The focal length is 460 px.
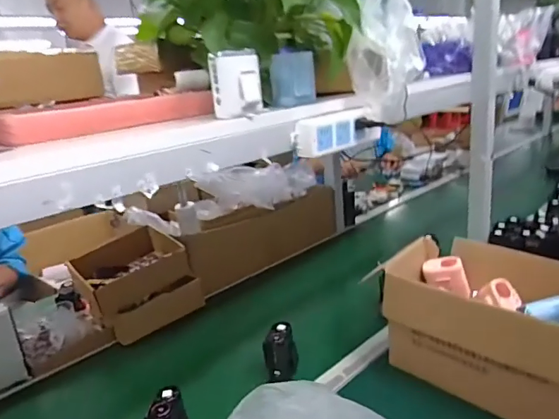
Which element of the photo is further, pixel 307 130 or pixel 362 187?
pixel 362 187

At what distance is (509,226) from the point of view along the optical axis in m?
1.13

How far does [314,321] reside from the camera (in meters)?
1.11

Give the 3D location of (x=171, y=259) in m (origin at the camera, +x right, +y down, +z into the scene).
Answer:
(-0.232, 0.108, 0.979)

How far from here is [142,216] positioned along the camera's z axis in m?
1.12

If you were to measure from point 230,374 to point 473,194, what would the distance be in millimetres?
677

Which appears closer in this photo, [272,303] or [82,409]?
[82,409]

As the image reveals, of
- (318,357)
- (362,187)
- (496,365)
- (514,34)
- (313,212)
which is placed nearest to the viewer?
(496,365)

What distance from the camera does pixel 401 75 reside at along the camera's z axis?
0.68m

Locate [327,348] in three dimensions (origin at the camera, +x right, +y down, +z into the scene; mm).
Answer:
(106, 310, 1027)

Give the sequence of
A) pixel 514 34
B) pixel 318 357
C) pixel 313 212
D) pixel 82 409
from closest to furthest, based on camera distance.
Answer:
1. pixel 82 409
2. pixel 318 357
3. pixel 514 34
4. pixel 313 212

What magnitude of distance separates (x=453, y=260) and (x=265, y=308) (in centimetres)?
48.9

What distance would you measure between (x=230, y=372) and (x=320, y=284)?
398 millimetres

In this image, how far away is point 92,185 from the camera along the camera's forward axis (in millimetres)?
462

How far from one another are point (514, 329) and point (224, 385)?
0.54m

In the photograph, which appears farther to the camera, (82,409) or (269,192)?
(269,192)

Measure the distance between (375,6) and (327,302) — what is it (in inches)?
28.38

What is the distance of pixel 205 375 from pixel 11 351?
35.1cm

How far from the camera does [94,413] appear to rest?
83.3 centimetres

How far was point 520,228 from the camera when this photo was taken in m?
1.10

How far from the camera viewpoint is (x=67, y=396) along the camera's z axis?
0.85 metres

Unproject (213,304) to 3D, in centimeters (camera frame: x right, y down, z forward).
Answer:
(-16.3, 23.4, 112.9)

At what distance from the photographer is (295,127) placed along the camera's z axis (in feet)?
2.13
